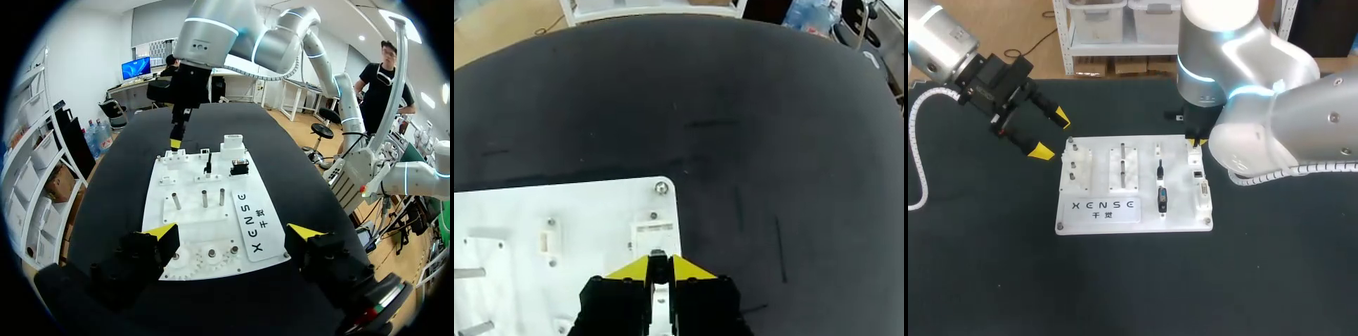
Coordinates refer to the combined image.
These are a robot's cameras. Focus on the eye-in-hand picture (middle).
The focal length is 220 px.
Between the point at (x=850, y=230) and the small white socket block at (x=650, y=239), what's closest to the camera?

the small white socket block at (x=650, y=239)

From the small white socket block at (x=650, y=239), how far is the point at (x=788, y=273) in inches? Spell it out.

five inches

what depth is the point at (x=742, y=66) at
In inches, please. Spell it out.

nine inches

